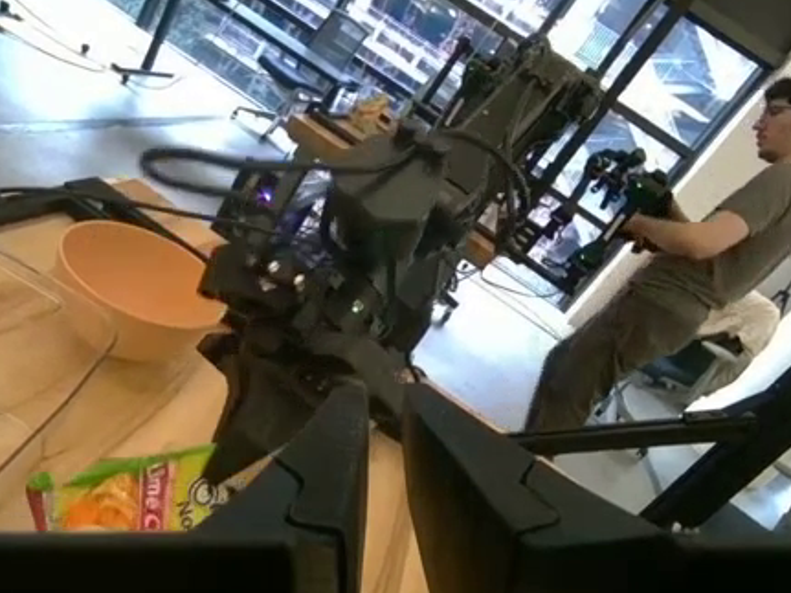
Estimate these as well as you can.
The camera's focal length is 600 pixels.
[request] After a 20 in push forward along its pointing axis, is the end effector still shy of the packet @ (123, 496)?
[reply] nope
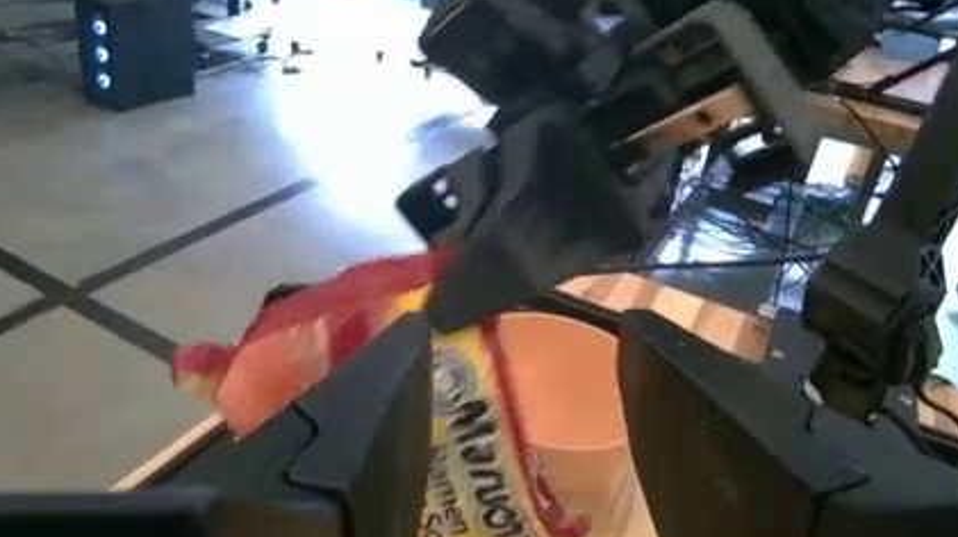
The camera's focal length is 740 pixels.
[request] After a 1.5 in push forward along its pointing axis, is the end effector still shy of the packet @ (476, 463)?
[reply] yep
